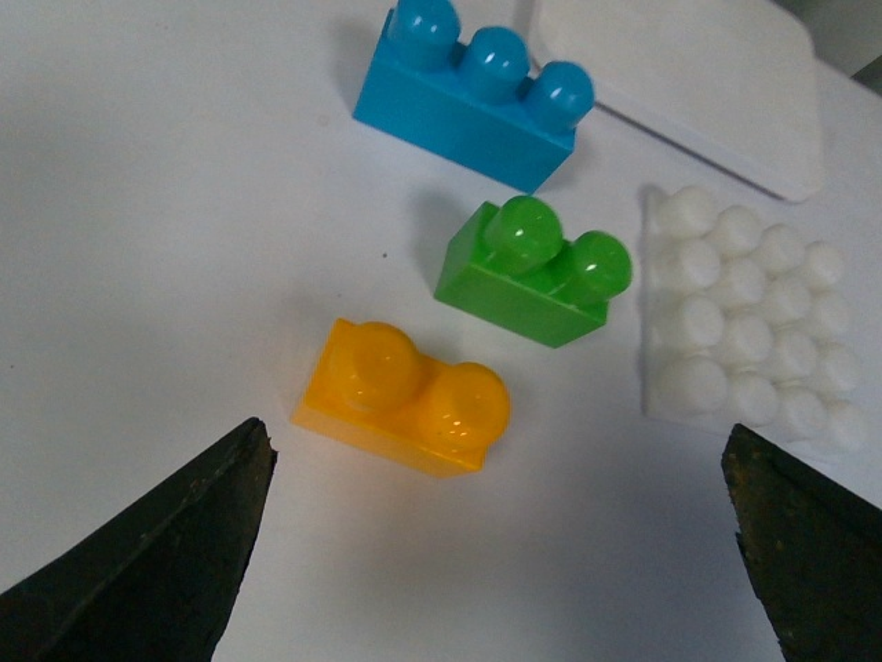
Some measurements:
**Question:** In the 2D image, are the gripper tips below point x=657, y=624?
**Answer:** No.

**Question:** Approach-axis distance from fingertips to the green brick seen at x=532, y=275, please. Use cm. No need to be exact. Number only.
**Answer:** 12

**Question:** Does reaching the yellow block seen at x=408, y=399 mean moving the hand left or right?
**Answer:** left

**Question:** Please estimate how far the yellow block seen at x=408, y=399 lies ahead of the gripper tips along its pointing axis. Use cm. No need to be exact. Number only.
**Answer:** 6

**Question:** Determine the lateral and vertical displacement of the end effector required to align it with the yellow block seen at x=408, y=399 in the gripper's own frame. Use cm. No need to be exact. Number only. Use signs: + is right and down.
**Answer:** -2, 3

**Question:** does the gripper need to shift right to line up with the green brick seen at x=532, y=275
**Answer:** Yes.

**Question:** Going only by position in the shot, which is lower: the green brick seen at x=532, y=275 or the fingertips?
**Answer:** The fingertips.

